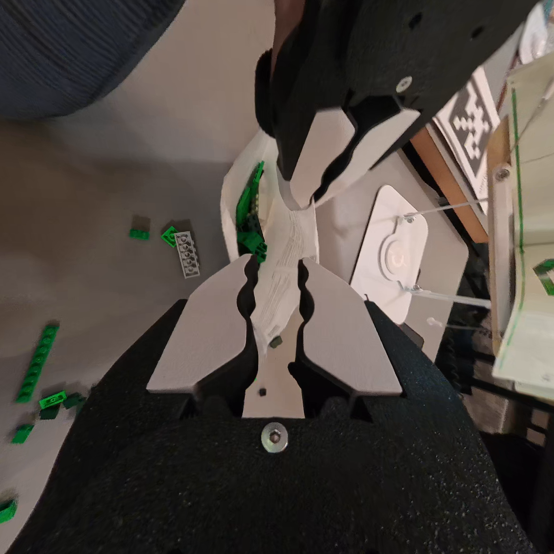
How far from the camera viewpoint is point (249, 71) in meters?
0.280

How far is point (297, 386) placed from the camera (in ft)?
1.102

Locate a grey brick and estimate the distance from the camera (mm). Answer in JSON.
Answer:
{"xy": [187, 255], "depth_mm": 253}

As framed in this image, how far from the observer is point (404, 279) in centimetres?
44.3

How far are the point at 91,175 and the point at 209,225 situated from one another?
0.112m

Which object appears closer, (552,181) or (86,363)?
(86,363)

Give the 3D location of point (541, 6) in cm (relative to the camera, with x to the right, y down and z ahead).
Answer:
(71.0, -72.5, 62.3)

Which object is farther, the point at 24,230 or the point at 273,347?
the point at 273,347

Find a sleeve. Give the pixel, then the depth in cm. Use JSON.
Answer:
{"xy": [59, 45], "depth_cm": 11.8}

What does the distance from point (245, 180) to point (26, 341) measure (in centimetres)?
22.9

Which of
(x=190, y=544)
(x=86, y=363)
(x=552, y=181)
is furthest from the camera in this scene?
(x=552, y=181)

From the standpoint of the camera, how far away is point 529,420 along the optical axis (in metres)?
2.719

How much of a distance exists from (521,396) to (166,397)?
2029 millimetres

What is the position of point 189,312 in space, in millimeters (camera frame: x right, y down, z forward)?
(-33, 13, 87)

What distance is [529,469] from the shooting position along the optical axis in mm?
1070

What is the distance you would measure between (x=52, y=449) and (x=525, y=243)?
509 mm

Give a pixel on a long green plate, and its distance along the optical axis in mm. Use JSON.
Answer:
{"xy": [37, 362], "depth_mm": 194}

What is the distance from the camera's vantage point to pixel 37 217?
194 millimetres

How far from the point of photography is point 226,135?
0.886 ft

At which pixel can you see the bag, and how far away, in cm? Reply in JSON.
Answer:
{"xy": [249, 215], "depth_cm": 23.6}

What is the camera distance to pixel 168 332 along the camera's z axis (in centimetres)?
7.8
